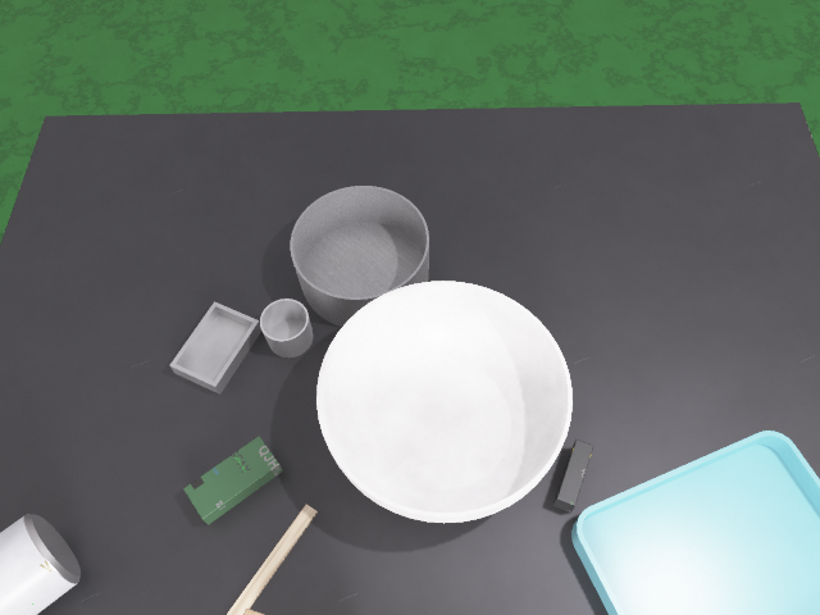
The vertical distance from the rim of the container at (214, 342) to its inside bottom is 0.015 m.
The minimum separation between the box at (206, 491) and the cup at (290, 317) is 0.093 m.
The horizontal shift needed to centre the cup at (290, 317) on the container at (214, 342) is 0.075 m.
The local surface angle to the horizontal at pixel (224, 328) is 0 degrees.
